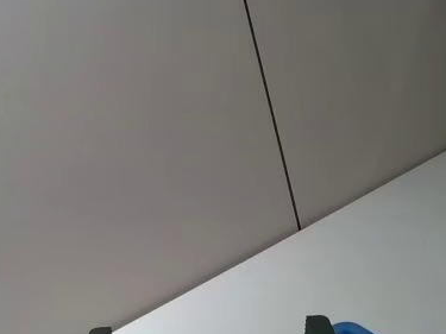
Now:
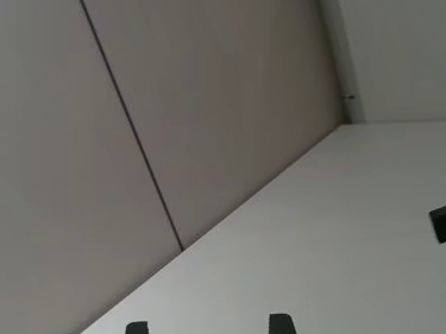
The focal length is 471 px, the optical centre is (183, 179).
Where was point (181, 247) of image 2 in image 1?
[298, 226]
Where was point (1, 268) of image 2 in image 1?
[140, 214]
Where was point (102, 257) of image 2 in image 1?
[226, 221]
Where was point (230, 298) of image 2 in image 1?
[342, 279]
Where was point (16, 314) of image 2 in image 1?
[146, 257]
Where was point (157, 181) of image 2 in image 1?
[286, 159]
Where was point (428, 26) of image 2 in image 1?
out of view
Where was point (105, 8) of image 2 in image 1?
out of view
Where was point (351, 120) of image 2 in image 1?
out of view
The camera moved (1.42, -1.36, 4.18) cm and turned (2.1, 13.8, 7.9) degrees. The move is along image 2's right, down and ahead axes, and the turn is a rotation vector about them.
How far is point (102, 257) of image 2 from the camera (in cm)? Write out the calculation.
Match in image 1: (226, 221)
Lens distortion: small
Without the rotation = (226, 221) rotated by (-2.1, -13.8, -7.9) degrees = (119, 240)
Parallax in x = 119 - 102 = 17 px
Pixels from centre = 119 - 183 = -64 px
Depth = (focal length * move right - pixels from centre * move ahead) / parallax = (471 * 1.42 - (-64) * 4.18) / 17 = (668.82 - (-267.52)) / 17 = 936.34 / 17 = 55.1 cm
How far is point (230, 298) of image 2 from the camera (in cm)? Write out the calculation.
Match in image 1: (342, 279)
Lens distortion: small
Without the rotation = (342, 279) rotated by (-2.1, -13.8, -7.9) degrees = (237, 277)
Parallax in y = 277 - 298 = -21 px
Pixels from centre = 277 - 179 = 98 px
Depth = (focal length * move down - pixels from centre * move ahead) / parallax = (471 * (-1.36) - 98 * 4.18) / (-21) = (-640.56 - 409.64) / (-21) = -1050.2 / (-21) = 50.0 cm
